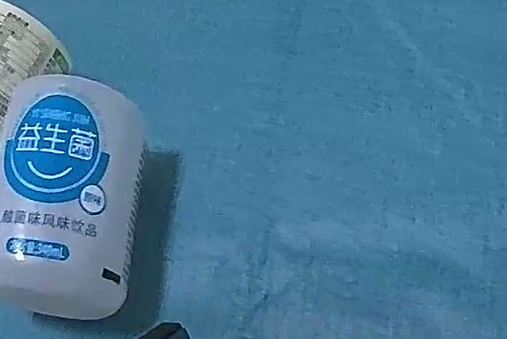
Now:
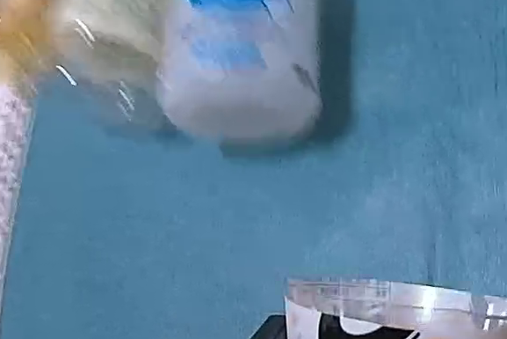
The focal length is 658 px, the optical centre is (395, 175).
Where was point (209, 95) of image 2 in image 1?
[16, 278]
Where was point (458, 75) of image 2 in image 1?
[267, 283]
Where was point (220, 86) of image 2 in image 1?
[27, 273]
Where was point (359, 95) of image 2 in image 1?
[168, 286]
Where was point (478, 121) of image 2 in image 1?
[281, 335]
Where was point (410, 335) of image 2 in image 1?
out of view
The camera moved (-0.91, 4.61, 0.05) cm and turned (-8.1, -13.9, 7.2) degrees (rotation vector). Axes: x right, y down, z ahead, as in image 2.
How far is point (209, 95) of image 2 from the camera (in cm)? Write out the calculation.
In image 1: (16, 278)
Lens distortion: too large to triangulate
Estimated depth ≈ 22.2 cm
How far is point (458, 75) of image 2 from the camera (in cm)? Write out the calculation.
In image 1: (267, 283)
Lens distortion: small
With the camera's turn undone = (267, 283) rotated by (8.1, 13.9, -7.2) degrees = (437, 193)
Disparity in y = 193 - 75 = 118 px
Pixels from centre = 193 - 175 = 18 px
Depth = (focal length × move down - pixels from centre × move ahead) / disparity = (658 × 4.61 - 18 × 0.05) / 118 = (3033.38 - 0.9) / 118 = 3032.48 / 118 = 25.7 cm
